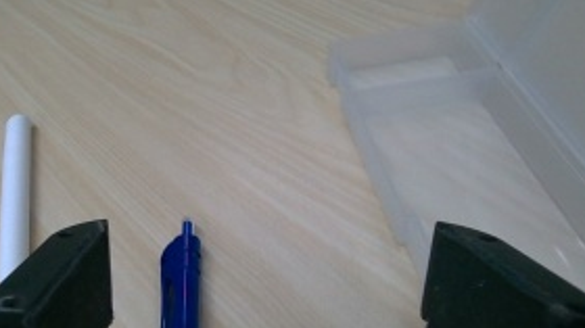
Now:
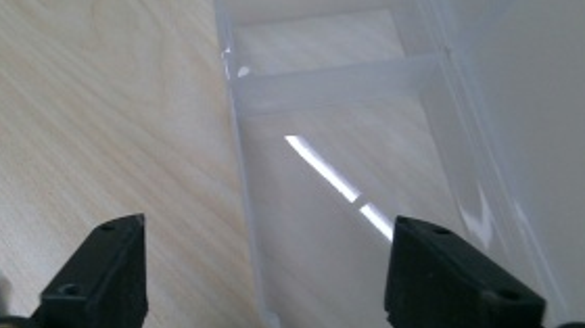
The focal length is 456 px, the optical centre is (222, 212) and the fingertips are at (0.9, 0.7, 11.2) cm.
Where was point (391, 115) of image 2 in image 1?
[464, 114]
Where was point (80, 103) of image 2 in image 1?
[235, 122]
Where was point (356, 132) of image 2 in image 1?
[440, 125]
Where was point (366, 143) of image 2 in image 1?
[449, 131]
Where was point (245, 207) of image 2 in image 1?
[370, 173]
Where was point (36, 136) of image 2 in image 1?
[207, 143]
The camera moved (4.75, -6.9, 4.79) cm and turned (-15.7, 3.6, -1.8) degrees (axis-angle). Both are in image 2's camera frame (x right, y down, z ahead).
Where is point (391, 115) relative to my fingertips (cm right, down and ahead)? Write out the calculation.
Match in image 1: (464, 114)
Lens distortion: small
Corrected for the turn = (464, 114) rotated by (15.7, -3.6, 1.8) degrees = (455, -15)
Parallax in y = -15 - 115 = -130 px
Pixels from centre = -15 - 212 = -227 px
Depth = (focal length × move down - pixels from centre × move ahead) / parallax = (456 × (-6.9) - (-227) × 4.79) / (-130) = (-3146.4 - (-1087.33)) / (-130) = -2059.07 / (-130) = 15.8 cm
Right of the camera = (x - centre x) × depth / focal length = (391 - 222) × 15.8 / 456 = 5.9 cm
Down from the camera = (y - centre y) × depth / focal length = (115 - 212) × 15.8 / 456 = -3.4 cm
From the fingertips = (right, down, depth) - fingertips = (5.9, -3.4, 15.8) - (0.9, 0.7, 11.2) = (5.0, -4.1, 4.6) cm
Between the fingers? no
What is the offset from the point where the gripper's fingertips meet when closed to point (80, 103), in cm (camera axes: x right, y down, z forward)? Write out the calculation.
Match in image 1: (235, 122)
Lens distortion: small
Corrected for the turn = (235, 122) rotated by (15.7, -3.6, 1.8) degrees = (211, -19)
Parallax in x = 211 - 80 = 131 px
Pixels from centre = 211 - 222 = -11 px
Depth = (focal length × move right - pixels from centre × move ahead) / parallax = (456 × 4.75 - (-11) × 4.79) / 131 = (2166 - (-52.69)) / 131 = 2218.69 / 131 = 16.9 cm
Right of the camera = (x - centre x) × depth / focal length = (80 - 222) × 16.9 / 456 = -5.3 cm
Down from the camera = (y - centre y) × depth / focal length = (103 - 212) × 16.9 / 456 = -4.0 cm
From the fingertips = (right, down, depth) - fingertips = (-5.3, -4.0, 16.9) - (0.9, 0.7, 11.2) = (-6.2, -4.7, 5.7) cm
Between the fingers? no
